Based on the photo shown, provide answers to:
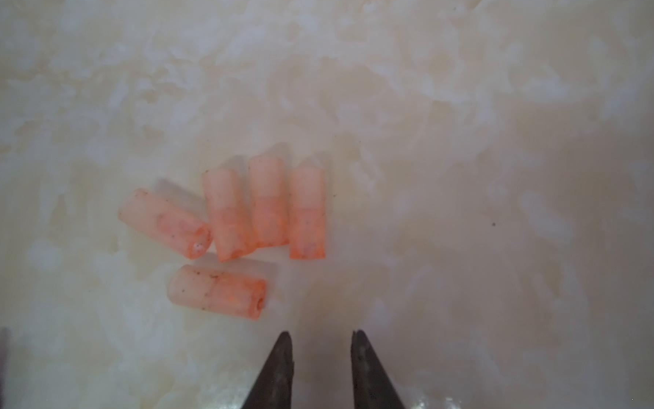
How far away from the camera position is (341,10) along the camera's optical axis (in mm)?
127

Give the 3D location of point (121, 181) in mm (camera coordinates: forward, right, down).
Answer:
(117, -100, -10)

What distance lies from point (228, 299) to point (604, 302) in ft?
0.51

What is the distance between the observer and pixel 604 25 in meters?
0.12

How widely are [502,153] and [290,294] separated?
11.3 cm

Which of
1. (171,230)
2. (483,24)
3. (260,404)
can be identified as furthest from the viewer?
(483,24)

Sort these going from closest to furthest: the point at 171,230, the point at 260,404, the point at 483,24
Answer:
the point at 260,404, the point at 171,230, the point at 483,24

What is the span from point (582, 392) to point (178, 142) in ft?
0.66

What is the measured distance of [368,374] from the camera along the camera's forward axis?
0.07m

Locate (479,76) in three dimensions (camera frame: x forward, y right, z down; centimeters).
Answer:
(12.0, 7.2, -5.7)

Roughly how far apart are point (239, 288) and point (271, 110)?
0.256 ft

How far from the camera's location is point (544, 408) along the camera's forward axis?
0.329ft

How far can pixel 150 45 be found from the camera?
0.417 feet

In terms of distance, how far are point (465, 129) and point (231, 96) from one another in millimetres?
113

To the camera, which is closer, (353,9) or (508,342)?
(508,342)

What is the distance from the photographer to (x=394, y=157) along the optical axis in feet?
0.38

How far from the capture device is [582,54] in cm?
12.0

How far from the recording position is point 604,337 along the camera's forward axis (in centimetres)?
10.3

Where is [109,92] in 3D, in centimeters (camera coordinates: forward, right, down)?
(12.4, -11.2, -5.4)

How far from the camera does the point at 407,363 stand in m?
0.10

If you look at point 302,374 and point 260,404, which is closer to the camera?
point 260,404

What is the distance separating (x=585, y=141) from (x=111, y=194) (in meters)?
0.22
